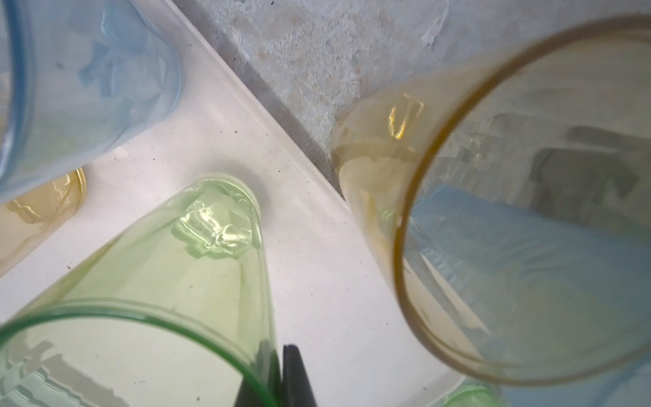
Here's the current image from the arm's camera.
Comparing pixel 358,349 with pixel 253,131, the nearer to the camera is pixel 253,131.
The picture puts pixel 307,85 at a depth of seven inches.
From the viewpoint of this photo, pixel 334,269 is nine inches away.
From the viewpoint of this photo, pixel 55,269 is seven inches away.
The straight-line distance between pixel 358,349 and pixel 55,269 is ten inches.
